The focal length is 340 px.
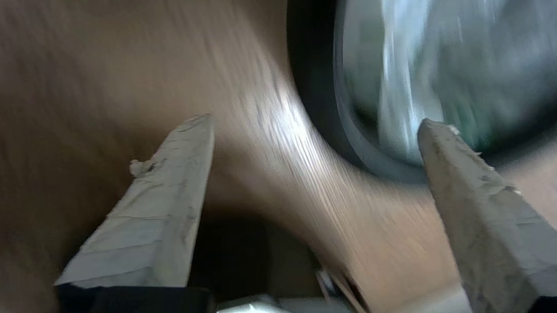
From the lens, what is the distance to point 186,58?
43.5 centimetres

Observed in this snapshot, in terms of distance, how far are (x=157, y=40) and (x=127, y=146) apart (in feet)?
0.535

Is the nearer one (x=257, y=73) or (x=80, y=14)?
(x=80, y=14)

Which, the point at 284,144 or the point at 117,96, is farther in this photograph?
the point at 284,144

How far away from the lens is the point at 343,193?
2.088 feet

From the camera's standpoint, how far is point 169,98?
0.459 metres

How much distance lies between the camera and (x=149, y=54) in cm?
42.2

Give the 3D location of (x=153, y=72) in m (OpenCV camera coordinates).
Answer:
(-0.162, -0.109, 0.435)

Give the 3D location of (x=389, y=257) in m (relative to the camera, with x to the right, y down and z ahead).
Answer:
(0.265, 0.241, 0.790)

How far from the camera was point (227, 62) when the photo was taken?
1.471 feet

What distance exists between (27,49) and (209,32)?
0.683 feet

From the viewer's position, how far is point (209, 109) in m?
0.480

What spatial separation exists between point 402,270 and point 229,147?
22.89 inches

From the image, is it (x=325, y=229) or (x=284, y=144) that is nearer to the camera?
(x=284, y=144)

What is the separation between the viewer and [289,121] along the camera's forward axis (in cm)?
52.0

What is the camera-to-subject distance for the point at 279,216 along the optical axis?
635 millimetres

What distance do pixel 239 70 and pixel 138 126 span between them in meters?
0.161

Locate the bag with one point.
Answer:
(423, 58)
